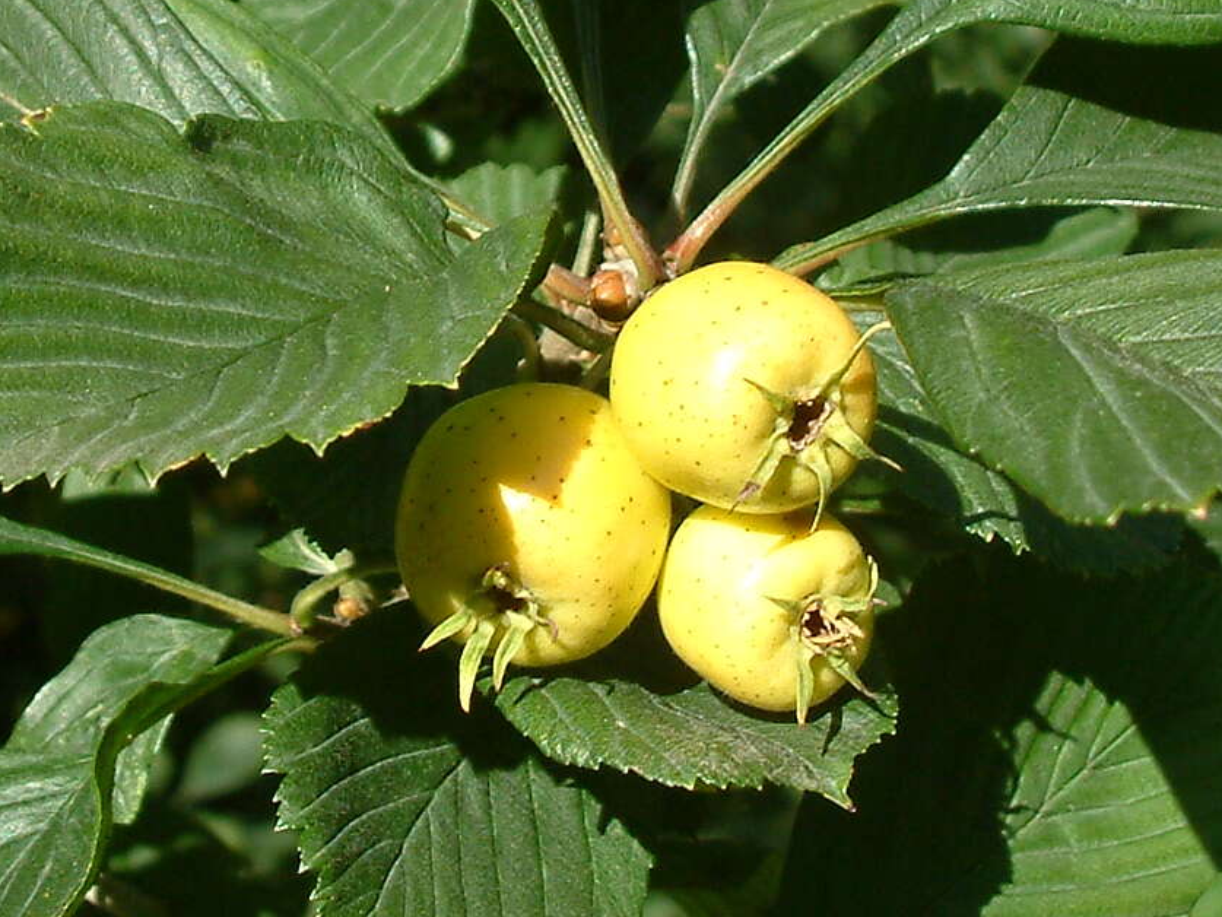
Roughly how far is the unripe fruit seen at (527, 530) from pixel (135, 390) in the actual scene? (Unit: cm) Digits only.
3

Please compute the straight-line distance between pixel (373, 787) and pixel (92, 222). (Unit: cm) Digits only.
5

From this vantage point, how far off is the unripe fruit seen at (527, 530)? (Unit: cm) Digits only.
19

camera to pixel (373, 787) distance pls
(Unit: cm) Digits only.
21

What's the depth to pixel (92, 222)? (Unit: cm) Digits only.
19

What depth would a depth sensor at the camera report for pixel (406, 898)? (Unit: cm) Digits only.
20

